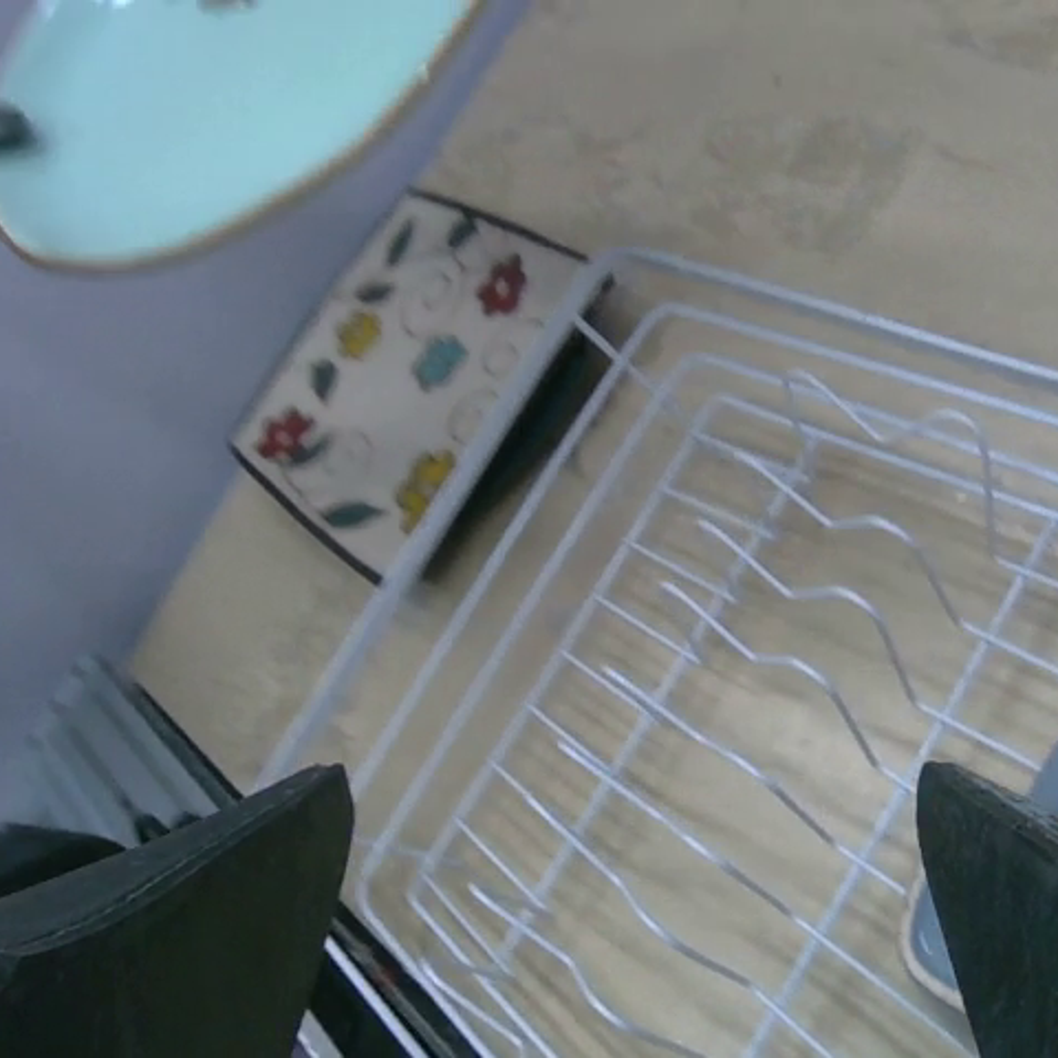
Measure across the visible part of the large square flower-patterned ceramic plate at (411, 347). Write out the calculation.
Physical size ~ 21.3 cm
Edges: (298, 517), (501, 224)
Size in pixels = sqrt((501 - 298)**2 + (517 - 224)**2) = 356 px
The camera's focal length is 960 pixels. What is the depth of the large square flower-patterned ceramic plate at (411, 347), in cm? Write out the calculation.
Depth = focal length * physical size / size in pixels = 960 * 21.3 / 356 = 57.4 cm
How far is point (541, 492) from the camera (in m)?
0.520
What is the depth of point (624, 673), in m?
0.451
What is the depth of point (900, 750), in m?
0.369
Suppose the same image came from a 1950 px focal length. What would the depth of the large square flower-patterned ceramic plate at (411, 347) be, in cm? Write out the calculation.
Depth = focal length * physical size / size in pixels = 1950 * 21.3 / 356 = 116.7 cm
